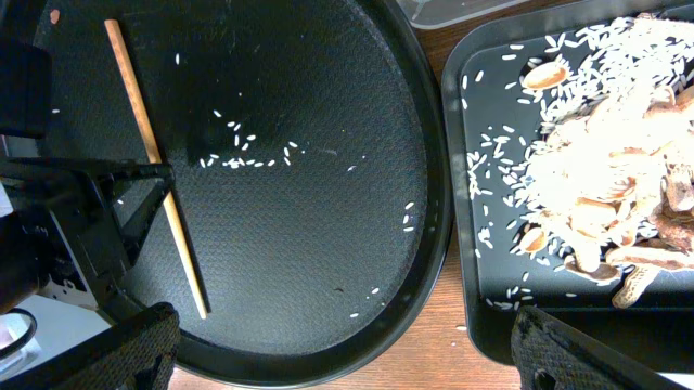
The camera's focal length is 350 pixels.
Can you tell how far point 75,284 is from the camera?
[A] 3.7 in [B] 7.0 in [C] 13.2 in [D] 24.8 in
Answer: [B]
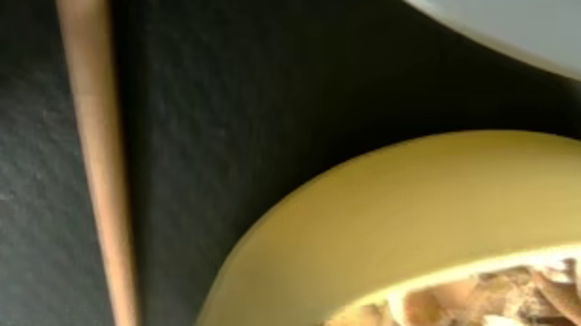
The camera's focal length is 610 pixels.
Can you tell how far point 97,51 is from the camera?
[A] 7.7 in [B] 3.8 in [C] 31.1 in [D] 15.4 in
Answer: [B]
